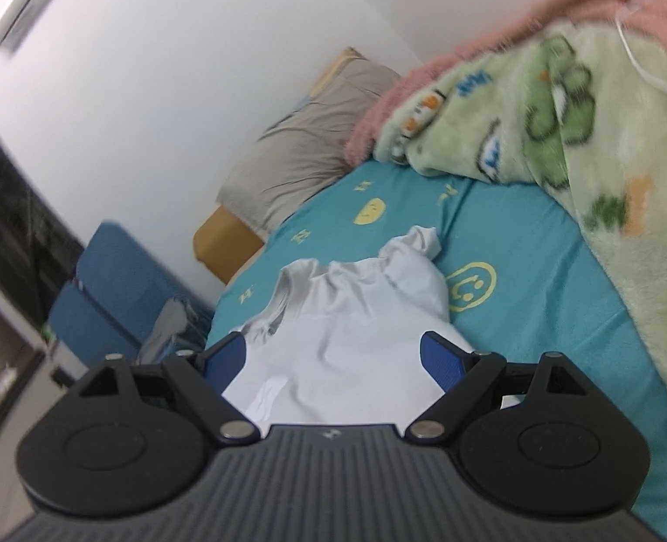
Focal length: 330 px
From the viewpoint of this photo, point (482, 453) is 4.7 cm away.
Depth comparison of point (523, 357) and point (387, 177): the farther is point (387, 177).
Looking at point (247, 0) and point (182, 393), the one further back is point (247, 0).
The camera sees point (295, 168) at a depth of 88.5 cm.
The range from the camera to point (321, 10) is 87.5 cm.
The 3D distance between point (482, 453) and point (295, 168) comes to 90.8 cm.
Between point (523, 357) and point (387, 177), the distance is 52.5 cm.
